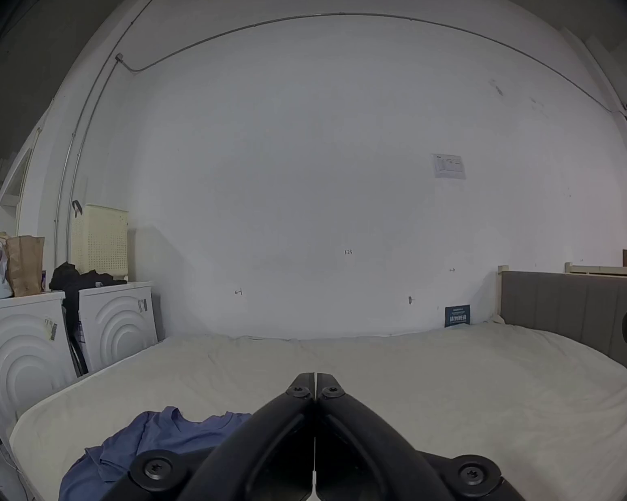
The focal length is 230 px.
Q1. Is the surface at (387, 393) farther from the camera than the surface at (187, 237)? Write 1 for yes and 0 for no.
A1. 0

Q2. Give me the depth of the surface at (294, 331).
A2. about 1.23 m

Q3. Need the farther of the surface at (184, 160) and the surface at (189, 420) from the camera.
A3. the surface at (184, 160)

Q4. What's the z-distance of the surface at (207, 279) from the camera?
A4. about 1.31 m

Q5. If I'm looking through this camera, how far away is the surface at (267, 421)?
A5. about 0.06 m

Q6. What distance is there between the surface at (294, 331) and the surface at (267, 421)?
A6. about 1.24 m

